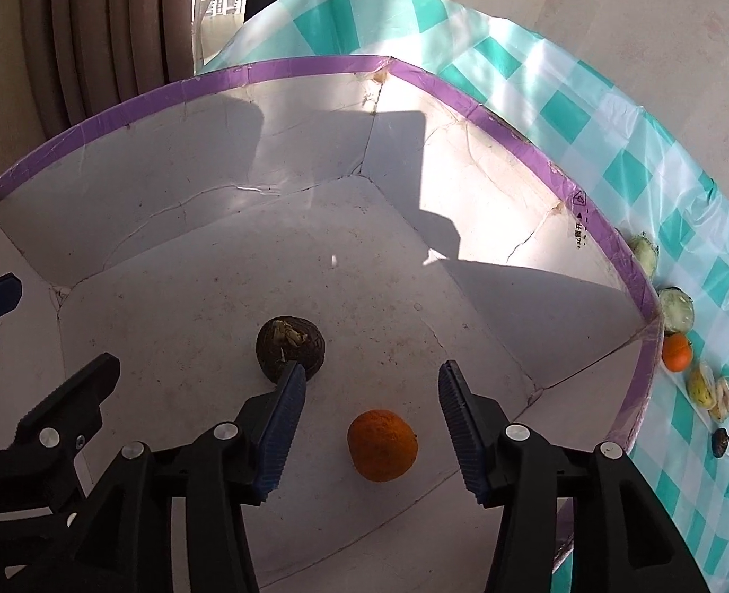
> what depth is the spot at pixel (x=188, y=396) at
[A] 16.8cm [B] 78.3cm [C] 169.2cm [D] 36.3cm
A
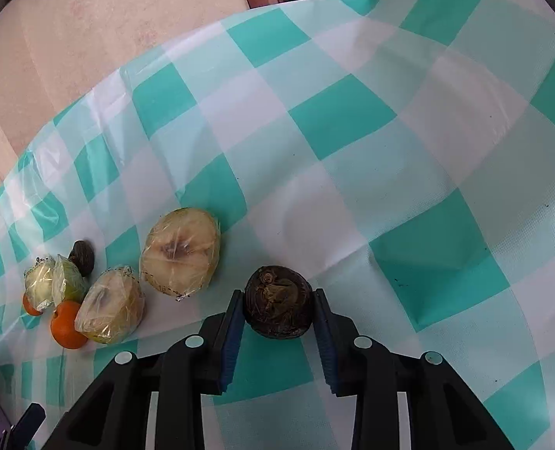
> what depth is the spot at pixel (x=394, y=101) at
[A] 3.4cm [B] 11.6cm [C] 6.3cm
B
